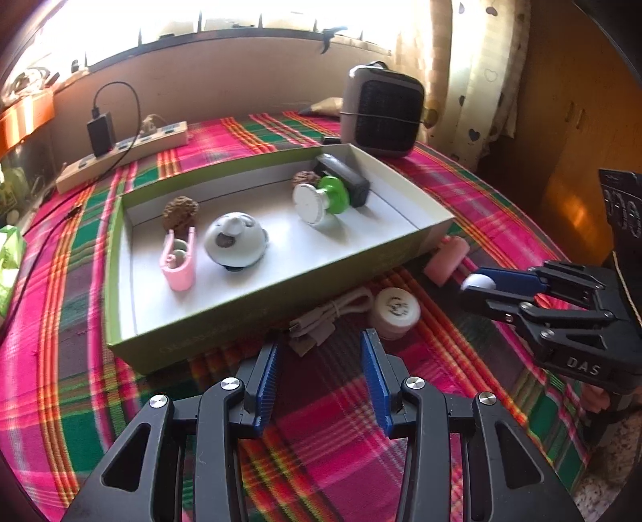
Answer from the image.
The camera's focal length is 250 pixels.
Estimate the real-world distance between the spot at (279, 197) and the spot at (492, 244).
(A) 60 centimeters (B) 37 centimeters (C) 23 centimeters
(C) 23 centimeters
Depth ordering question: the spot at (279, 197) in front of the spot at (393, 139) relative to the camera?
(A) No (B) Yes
(B) Yes
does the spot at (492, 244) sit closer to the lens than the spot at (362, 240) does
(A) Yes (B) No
(B) No
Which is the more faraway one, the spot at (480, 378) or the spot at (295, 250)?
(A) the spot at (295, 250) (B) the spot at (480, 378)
(A) the spot at (295, 250)
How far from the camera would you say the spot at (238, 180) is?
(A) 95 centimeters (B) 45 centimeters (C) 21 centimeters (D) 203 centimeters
(C) 21 centimeters
